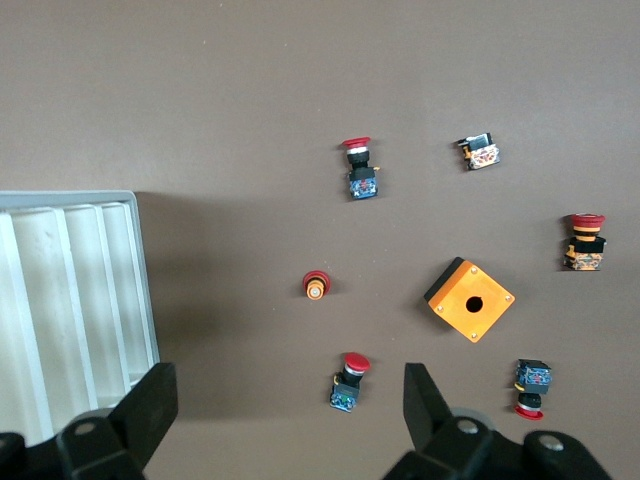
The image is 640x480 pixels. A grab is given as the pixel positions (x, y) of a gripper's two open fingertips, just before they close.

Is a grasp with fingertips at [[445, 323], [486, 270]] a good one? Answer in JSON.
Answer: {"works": true}

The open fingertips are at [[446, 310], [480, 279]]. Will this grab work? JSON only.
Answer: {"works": false, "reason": "too_narrow"}

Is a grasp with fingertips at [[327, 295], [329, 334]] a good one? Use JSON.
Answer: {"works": false, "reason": "finger_hits_object"}

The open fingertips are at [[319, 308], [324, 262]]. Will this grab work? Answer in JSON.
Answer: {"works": true}

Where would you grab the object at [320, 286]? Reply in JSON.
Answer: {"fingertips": [[316, 264], [317, 305]]}

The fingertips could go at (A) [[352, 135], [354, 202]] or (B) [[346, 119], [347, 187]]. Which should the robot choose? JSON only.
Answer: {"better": "A", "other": "finger_hits_object"}

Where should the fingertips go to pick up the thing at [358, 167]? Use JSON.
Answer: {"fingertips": [[340, 172], [379, 166]]}

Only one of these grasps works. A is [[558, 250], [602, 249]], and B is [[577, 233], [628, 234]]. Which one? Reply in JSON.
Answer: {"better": "A", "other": "finger_hits_object"}

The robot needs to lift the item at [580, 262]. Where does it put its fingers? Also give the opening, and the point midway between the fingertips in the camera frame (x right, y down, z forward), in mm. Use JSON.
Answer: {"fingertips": [[557, 240], [608, 239]], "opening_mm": 69, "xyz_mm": [354, -6, 524]}

